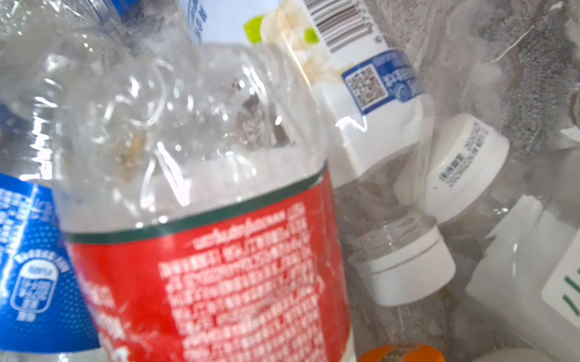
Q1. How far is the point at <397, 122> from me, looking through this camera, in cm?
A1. ~9.8cm

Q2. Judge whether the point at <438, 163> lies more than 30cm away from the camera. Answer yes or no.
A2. No

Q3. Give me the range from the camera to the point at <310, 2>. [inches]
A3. ~3.9in

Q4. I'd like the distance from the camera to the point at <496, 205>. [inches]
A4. ~4.9in

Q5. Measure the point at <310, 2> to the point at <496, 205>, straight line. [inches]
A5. ~3.6in

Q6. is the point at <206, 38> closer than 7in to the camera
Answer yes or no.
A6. Yes

